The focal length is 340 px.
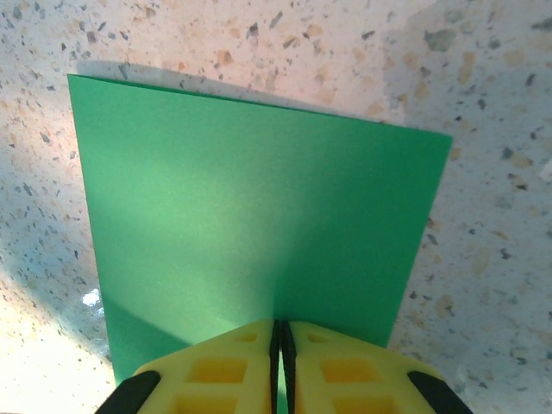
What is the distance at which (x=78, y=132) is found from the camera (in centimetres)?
9.9

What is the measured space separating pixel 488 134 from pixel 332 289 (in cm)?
4.5

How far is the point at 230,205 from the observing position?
0.083 metres

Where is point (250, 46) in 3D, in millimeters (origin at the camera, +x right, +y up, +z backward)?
(-6, 34, -70)

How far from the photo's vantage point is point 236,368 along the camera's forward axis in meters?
0.067

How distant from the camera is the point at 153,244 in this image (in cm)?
10.0

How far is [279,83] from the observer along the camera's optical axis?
7.1 cm

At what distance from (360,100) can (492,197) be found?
0.099 ft

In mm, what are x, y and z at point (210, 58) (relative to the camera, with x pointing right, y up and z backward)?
(-15, 34, -75)

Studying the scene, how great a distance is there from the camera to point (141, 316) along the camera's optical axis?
0.116 metres

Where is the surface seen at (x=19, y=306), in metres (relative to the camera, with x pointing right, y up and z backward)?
(-0.123, -0.046, -0.159)

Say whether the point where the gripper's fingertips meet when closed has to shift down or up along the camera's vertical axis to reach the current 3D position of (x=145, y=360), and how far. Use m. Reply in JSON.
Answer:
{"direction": "down", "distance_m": 0.021}

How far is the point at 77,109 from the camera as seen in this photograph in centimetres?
9.6

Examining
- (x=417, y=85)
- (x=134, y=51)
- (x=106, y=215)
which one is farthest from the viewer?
(x=106, y=215)

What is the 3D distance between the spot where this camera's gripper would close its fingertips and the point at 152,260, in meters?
0.045

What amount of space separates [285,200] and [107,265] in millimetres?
75

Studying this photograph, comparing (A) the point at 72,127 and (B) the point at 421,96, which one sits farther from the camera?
(A) the point at 72,127

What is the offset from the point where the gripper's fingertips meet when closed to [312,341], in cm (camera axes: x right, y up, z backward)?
(0.7, 0.5, 1.7)

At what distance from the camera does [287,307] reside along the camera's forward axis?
3.41 inches

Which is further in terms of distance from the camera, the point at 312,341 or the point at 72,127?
the point at 72,127

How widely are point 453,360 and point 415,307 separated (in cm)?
1.5

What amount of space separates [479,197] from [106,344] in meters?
0.143

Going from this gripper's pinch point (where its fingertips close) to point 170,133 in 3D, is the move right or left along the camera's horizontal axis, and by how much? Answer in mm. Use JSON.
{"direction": "left", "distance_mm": 28}

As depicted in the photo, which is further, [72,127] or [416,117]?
[72,127]

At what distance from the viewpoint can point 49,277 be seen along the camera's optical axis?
138 millimetres

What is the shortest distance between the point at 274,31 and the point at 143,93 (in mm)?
37

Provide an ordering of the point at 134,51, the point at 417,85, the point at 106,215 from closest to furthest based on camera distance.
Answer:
the point at 417,85 → the point at 134,51 → the point at 106,215
